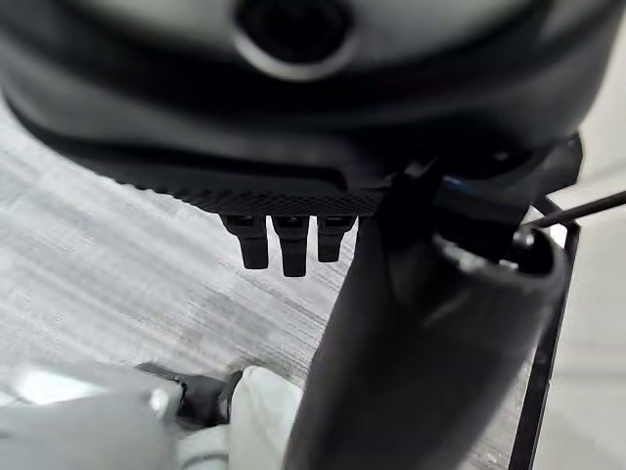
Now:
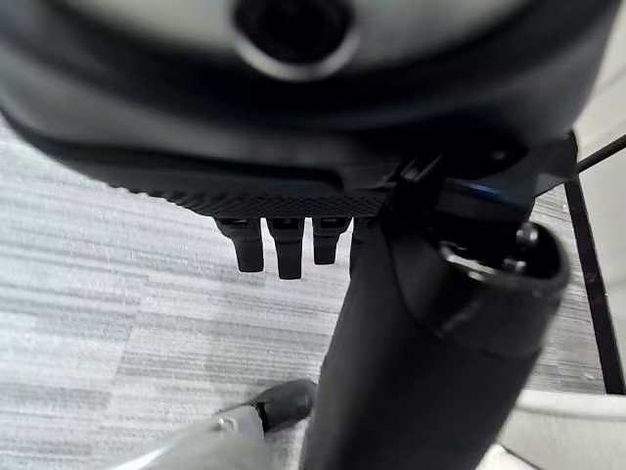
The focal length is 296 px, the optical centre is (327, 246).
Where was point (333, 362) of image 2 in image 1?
on the gripper
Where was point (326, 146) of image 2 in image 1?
on the gripper
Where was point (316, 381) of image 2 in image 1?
[137, 313]
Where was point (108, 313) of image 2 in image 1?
out of view
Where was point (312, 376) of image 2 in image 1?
[135, 307]
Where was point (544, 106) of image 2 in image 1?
on the gripper
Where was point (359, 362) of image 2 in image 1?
on the gripper
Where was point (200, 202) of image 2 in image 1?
on the gripper
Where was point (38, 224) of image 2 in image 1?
out of view
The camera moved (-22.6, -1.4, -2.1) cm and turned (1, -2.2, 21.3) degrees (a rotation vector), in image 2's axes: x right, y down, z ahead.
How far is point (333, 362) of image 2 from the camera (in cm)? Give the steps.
Same point in image 1: it moves with the camera, so can't triangulate
Depth by eye ≈ 9.3 cm
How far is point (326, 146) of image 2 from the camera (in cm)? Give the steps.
Same point in image 1: it moves with the camera, so can't triangulate
Depth by eye ≈ 6.1 cm
